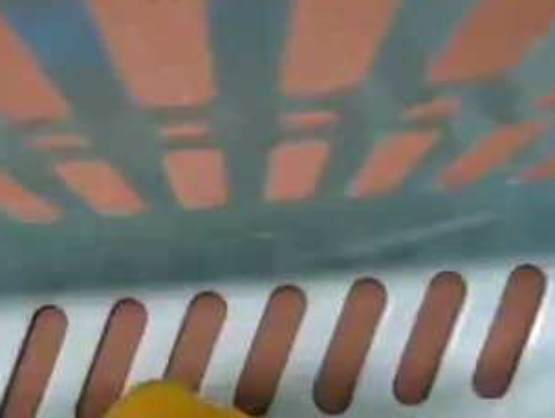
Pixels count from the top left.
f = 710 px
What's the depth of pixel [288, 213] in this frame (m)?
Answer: 0.186 metres
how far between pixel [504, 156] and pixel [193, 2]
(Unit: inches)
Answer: 3.7 inches
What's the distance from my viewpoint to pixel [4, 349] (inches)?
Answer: 7.4 inches
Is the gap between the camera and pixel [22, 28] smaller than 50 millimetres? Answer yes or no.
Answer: no
